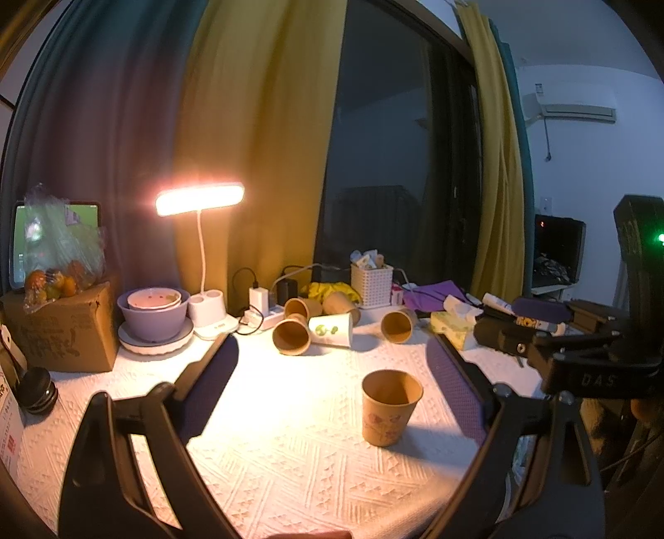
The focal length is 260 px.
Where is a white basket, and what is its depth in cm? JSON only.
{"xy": [372, 285], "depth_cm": 70.6}
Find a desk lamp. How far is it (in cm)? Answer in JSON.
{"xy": [208, 315], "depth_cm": 51.2}
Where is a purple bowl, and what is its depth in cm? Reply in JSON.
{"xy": [155, 326], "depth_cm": 38.4}
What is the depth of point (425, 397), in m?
0.346
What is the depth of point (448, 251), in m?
1.185
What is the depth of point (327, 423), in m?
0.296
